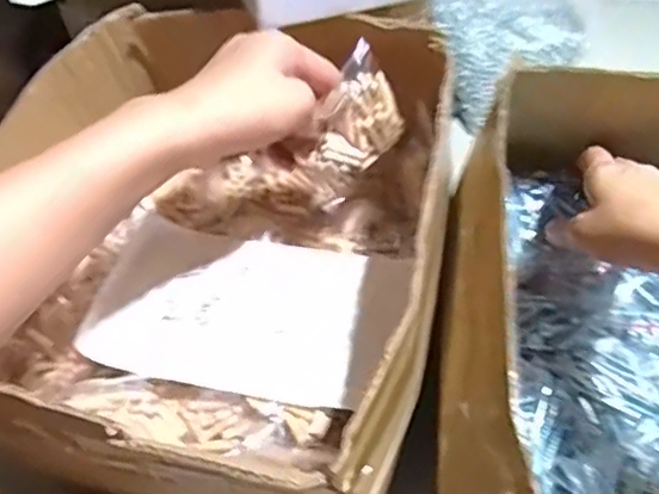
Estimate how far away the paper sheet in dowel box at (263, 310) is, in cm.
49.8
